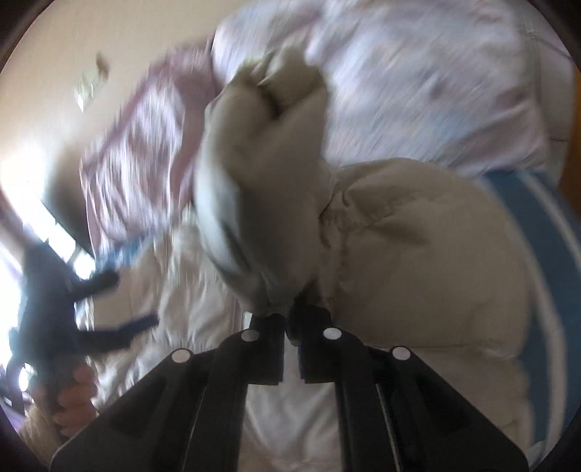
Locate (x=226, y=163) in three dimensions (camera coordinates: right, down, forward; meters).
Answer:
(-0.020, -0.023, 0.065)

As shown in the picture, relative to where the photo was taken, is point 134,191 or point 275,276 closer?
point 275,276

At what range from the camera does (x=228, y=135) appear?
67mm

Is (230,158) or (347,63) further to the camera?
(347,63)

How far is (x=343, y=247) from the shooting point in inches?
5.99

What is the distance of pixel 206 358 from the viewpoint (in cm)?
6.9

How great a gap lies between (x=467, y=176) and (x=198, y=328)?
397 mm

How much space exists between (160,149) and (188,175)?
0.08m

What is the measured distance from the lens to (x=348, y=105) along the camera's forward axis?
229 mm

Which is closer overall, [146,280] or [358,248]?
[358,248]

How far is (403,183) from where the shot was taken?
0.516 ft

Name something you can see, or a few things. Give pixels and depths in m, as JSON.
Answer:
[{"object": "beige puffer jacket", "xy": [418, 254], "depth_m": 0.134}]

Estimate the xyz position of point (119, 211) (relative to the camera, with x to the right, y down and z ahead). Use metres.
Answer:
(-0.388, -0.059, 0.398)

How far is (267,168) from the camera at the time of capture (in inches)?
2.69

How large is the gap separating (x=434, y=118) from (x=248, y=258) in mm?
253

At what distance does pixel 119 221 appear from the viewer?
0.41 metres

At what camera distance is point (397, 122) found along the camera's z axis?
0.21 metres

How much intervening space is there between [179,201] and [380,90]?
34.2 cm
